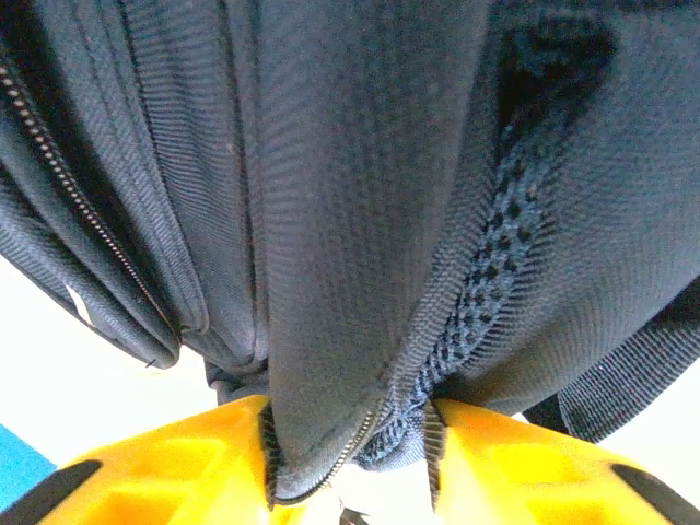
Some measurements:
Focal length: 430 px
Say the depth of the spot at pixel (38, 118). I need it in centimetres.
9 centimetres
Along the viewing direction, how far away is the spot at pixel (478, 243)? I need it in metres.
0.07 metres
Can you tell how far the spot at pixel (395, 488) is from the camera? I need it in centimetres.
29 centimetres
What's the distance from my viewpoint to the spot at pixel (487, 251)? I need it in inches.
3 inches
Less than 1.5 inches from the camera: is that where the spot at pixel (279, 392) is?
No
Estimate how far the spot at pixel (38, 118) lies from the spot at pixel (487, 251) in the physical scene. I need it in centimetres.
10 centimetres
